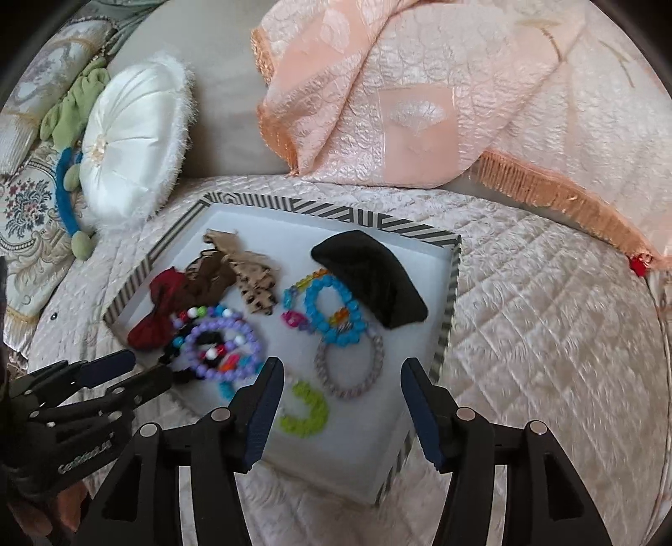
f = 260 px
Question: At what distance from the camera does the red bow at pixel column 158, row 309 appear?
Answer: 22.5 centimetres.

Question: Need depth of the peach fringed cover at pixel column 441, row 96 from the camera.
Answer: Estimated at 21.4 centimetres.

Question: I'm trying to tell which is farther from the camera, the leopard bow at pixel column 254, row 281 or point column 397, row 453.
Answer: That would be the leopard bow at pixel column 254, row 281.

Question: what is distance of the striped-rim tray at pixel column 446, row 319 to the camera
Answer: 17.8 centimetres or so.

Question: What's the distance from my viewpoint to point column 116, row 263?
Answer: Looks like 32.2 centimetres.

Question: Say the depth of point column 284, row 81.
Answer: I'd estimate 24.9 centimetres.

